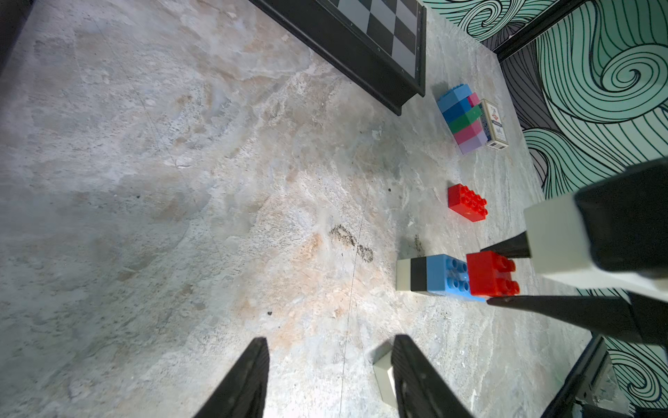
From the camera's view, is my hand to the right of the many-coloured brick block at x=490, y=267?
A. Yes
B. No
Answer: B
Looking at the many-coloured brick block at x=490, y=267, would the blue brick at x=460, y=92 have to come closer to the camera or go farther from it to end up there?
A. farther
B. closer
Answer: B
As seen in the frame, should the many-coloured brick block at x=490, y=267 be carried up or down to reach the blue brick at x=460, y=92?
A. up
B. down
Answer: A
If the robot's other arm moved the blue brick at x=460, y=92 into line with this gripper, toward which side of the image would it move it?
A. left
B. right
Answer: A
